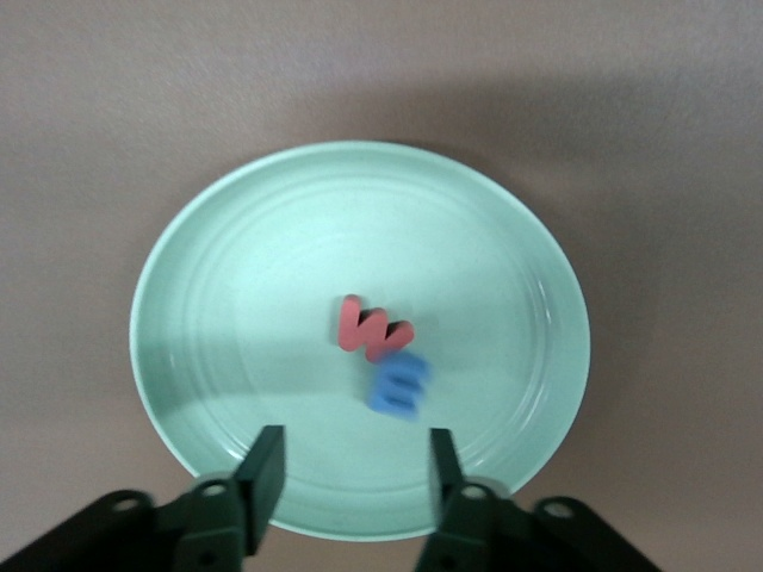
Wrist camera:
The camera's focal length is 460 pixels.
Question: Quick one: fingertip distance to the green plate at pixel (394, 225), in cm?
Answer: From the end effector fingertips to the green plate at pixel (394, 225) it is 9.7cm.

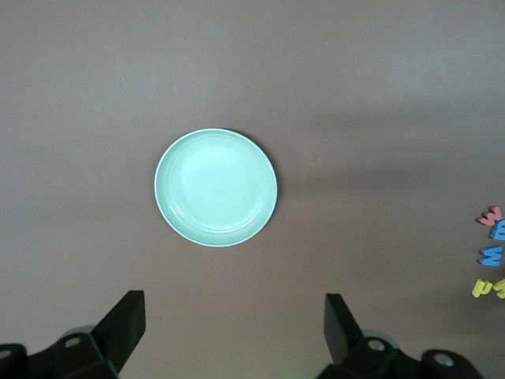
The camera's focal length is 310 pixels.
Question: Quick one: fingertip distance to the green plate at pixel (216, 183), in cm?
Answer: From the end effector fingertips to the green plate at pixel (216, 183) it is 36.3cm.

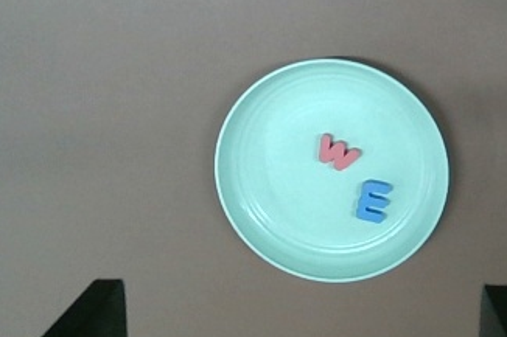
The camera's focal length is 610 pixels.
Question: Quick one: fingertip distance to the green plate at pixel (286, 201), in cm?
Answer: From the end effector fingertips to the green plate at pixel (286, 201) it is 38.4cm.

